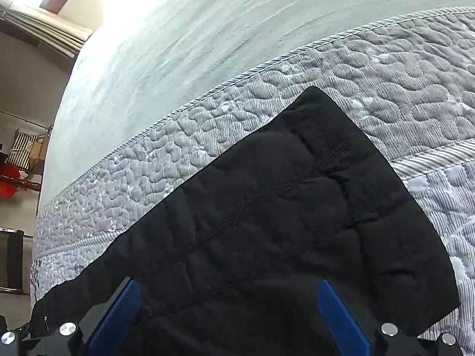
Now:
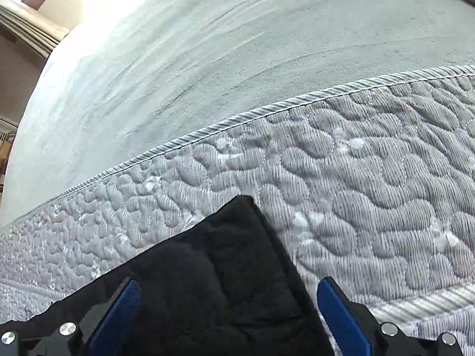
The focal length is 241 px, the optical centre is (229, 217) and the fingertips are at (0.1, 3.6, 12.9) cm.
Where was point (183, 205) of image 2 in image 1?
[260, 111]
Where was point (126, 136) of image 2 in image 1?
[191, 84]
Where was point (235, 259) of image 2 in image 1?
[317, 123]
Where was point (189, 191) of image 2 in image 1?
[264, 102]
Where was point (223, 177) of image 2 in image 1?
[291, 88]
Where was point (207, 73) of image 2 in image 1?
[259, 30]
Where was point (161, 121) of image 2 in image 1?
[224, 67]
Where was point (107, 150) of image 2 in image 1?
[169, 101]
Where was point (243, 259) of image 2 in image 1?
[324, 122]
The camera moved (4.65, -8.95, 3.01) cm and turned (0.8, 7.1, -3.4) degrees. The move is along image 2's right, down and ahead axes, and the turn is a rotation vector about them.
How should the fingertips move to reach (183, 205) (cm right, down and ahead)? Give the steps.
In image 1: (260, 111)
Lens distortion: too large to triangulate
Estimated depth ~ 19.3 cm
Right of the camera = (x - centre x) * depth / focal length = (183 - 229) * 19.3 / 241 = -3.7 cm
Down from the camera = (y - centre y) * depth / focal length = (205 - 217) * 19.3 / 241 = -1.0 cm
Offset = (right, down, depth) - fingertips = (-3.7, -1.0, 19.3) - (0.1, 3.6, 12.9) = (-3.8, -4.6, 6.4) cm
Between the fingers? no
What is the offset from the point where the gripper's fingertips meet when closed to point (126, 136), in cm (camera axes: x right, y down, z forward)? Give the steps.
In image 1: (191, 84)
Lens distortion: too large to triangulate
Estimated depth ~ 26.0 cm
Right of the camera ~ -12.4 cm
Down from the camera ~ -9.7 cm
Offset = (right, down, depth) - fingertips = (-12.4, -9.7, 26.0) - (0.1, 3.6, 12.9) = (-12.5, -13.3, 13.1) cm
Between the fingers? no
